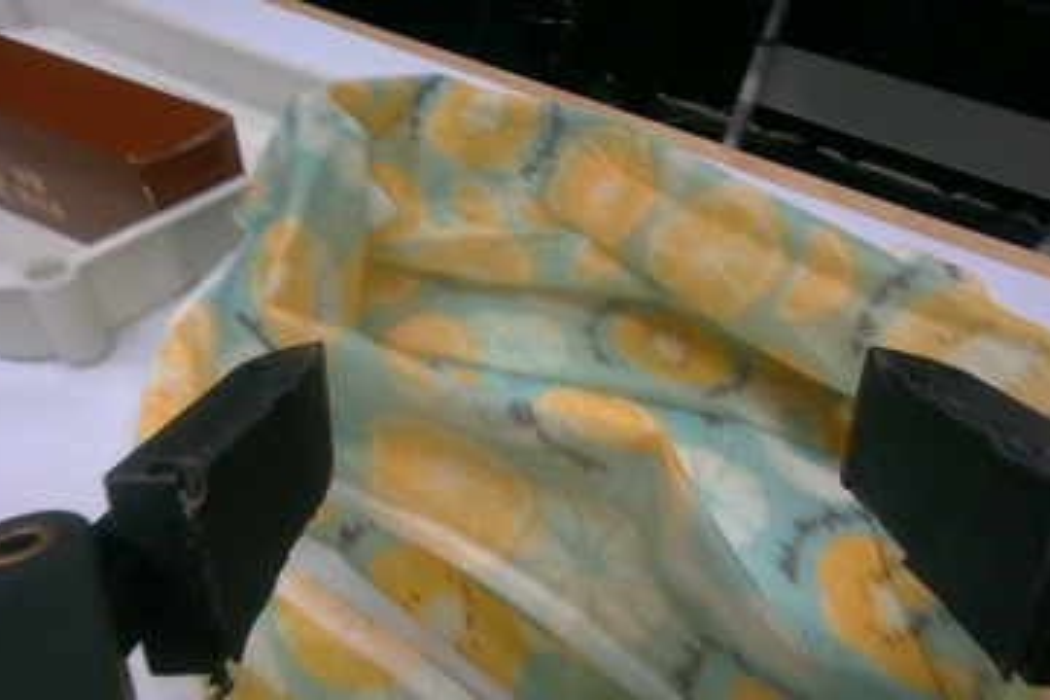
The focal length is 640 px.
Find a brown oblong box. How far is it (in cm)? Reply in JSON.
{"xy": [86, 150], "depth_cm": 22.5}
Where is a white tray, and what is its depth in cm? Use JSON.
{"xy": [33, 290], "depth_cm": 19.7}
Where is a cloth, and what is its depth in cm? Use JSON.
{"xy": [599, 322], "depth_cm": 26.6}
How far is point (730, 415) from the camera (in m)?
0.237
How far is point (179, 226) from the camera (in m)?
0.233
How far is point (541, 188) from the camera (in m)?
0.272
